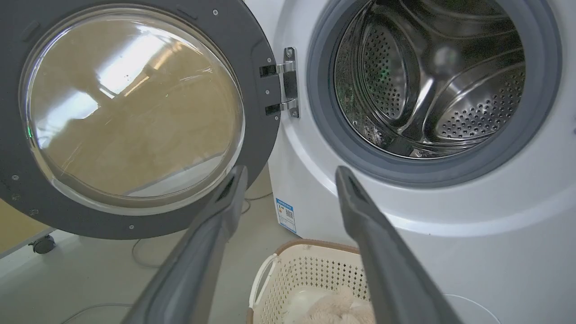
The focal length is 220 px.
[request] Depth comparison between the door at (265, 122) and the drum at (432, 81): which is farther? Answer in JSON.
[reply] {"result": "drum"}
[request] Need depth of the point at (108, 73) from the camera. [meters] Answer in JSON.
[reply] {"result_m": 0.292}
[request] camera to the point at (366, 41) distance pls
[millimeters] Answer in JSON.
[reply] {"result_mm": 700}
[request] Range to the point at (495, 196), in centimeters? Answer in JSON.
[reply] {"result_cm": 30.2}
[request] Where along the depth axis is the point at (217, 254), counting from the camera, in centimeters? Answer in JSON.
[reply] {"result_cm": 7.6}
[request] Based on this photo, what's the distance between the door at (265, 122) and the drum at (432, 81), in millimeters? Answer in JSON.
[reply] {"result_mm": 503}
